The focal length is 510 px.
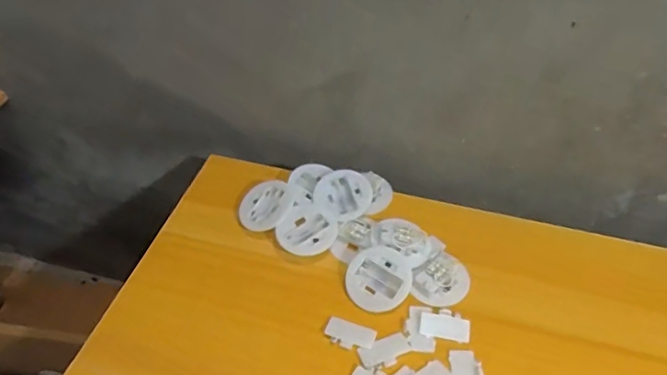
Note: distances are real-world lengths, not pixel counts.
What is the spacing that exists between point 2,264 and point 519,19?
123.1cm

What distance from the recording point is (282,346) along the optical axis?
0.489 metres

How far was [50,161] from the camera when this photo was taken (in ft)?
2.883

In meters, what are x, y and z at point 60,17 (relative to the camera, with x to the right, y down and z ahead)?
(-0.364, -0.227, 0.679)

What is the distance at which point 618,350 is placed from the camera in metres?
0.490

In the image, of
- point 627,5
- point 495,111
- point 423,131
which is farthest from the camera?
point 423,131

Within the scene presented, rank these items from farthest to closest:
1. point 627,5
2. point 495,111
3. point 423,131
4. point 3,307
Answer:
point 3,307 > point 423,131 > point 495,111 > point 627,5

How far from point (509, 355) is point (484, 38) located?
0.313 metres

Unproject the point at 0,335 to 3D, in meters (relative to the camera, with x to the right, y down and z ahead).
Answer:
(-0.517, 0.229, 0.791)

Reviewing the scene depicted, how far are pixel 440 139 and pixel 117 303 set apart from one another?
16.12 inches

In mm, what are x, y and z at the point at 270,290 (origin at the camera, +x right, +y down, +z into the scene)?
(-65, 107, 529)

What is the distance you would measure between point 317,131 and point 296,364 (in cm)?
31.9

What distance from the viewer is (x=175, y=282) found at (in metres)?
0.522

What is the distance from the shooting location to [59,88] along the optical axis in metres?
0.753

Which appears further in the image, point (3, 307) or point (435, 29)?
point (3, 307)

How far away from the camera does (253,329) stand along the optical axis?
19.61 inches

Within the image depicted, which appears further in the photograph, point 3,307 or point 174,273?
point 3,307

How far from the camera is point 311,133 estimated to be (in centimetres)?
69.3

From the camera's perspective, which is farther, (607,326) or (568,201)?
(568,201)

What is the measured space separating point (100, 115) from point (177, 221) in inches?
12.47

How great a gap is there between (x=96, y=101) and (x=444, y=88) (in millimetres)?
529

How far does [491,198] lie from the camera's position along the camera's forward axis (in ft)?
2.200

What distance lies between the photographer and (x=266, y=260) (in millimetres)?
559
